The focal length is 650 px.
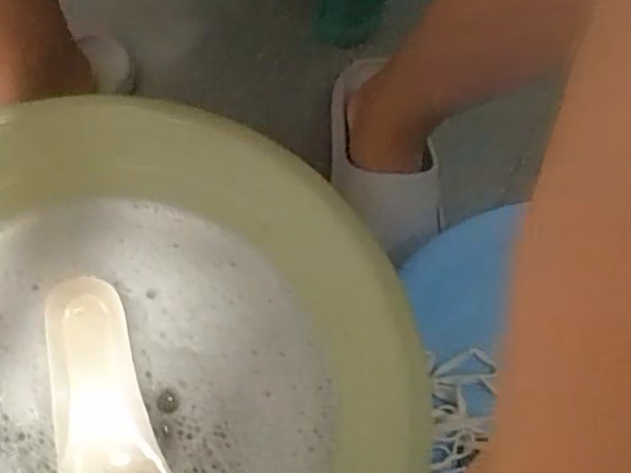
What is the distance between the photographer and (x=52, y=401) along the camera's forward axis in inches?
16.67

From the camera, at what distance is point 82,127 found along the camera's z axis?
0.46 metres

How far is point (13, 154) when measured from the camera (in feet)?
1.48

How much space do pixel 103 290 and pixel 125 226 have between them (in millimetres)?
64

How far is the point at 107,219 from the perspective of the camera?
0.51m

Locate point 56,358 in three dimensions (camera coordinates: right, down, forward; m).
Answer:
(-0.186, 0.087, 0.438)

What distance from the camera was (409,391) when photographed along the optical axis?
1.340 feet

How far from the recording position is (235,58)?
28.59 inches

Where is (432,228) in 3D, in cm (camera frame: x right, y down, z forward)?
(9.4, -0.3, 60.7)

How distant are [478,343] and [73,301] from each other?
33.5 centimetres

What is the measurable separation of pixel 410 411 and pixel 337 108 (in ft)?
1.12

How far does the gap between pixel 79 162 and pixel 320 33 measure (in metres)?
0.33

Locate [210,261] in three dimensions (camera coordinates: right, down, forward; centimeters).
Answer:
(-8.2, 1.9, 50.0)

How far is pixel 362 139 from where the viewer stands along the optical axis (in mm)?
589

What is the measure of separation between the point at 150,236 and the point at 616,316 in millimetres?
377

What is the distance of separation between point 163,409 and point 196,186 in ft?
0.54

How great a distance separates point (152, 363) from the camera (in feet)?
1.49

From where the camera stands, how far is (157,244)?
0.50m
